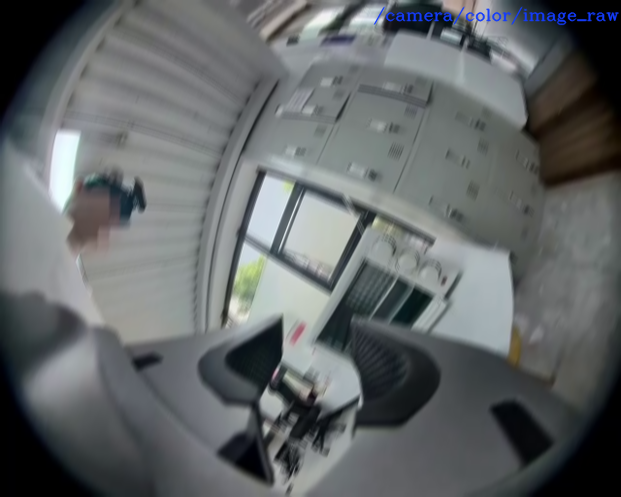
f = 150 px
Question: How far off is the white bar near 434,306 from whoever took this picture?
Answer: 0.29 m.

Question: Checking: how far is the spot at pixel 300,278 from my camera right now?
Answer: 1.77 m.

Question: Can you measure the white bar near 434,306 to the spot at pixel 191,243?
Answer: 2.50 m.

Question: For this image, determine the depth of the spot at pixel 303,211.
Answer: 1.76 m.

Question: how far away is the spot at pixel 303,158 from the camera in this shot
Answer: 0.81 m.

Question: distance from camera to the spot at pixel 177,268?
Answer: 1.65 m.

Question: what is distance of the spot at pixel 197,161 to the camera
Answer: 1.34 m.

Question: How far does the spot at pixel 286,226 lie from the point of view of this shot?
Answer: 1.75 m.

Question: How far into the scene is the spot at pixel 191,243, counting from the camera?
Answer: 1.74 m.

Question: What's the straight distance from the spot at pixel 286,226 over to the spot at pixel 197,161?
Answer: 1.36 m.

